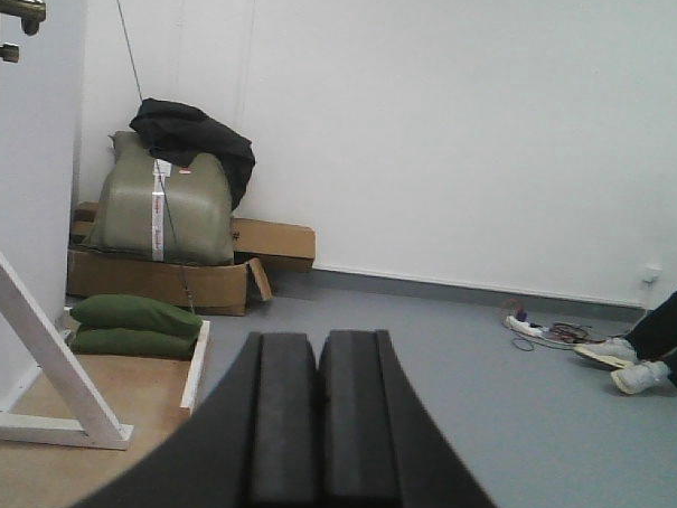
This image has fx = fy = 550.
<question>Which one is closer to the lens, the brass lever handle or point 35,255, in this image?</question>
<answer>the brass lever handle</answer>
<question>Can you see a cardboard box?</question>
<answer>yes</answer>
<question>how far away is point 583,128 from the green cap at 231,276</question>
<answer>I can't spot any green cap.</answer>
